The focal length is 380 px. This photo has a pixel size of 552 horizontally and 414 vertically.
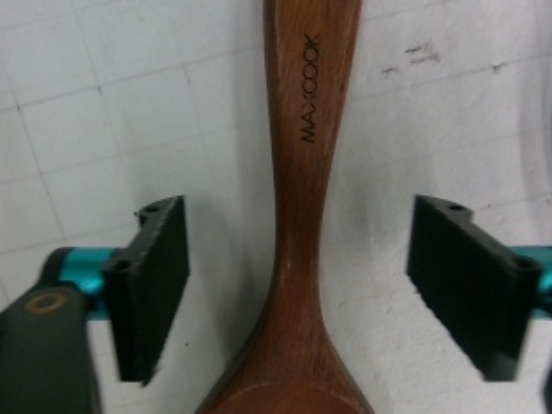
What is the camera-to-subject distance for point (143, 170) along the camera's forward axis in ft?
0.354

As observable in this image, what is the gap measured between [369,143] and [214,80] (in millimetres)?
47

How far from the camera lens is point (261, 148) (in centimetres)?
10.8

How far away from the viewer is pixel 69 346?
51 millimetres

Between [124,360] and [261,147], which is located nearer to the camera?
[124,360]

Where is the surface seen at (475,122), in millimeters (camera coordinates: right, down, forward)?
(55, -24, 108)

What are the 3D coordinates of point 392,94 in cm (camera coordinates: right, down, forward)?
(3.2, -3.1, 10.6)

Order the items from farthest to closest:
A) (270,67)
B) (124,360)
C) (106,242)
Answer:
(106,242) > (270,67) > (124,360)

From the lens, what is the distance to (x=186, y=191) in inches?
4.34

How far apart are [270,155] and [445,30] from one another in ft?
0.184

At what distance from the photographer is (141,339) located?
0.064 meters

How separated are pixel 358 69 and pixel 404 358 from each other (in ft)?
0.296

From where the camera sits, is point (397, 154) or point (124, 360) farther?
point (397, 154)

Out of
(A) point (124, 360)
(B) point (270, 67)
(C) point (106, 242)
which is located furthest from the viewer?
(C) point (106, 242)

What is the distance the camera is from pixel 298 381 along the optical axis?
0.109 m

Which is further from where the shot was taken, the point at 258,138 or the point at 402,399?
the point at 402,399

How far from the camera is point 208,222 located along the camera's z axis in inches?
4.41

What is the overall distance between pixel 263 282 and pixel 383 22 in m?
0.080

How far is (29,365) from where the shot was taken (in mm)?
48

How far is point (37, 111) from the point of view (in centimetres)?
10.3

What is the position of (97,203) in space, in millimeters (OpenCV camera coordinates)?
(-52, -1, 110)

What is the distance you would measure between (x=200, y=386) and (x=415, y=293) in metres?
0.075

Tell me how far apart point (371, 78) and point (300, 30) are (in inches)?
1.04
